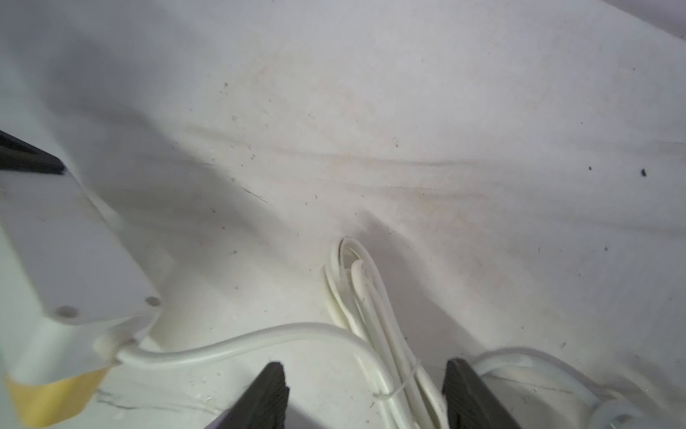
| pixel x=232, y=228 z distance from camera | 22.1 centimetres. |
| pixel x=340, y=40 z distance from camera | 23.6 centimetres. |
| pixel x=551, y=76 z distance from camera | 20.0 centimetres. |
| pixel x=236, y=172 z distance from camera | 22.9 centimetres. |
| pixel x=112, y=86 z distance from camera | 26.8 centimetres. |
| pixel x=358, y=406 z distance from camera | 18.3 centimetres. |
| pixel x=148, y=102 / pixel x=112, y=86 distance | 4.1 centimetres. |
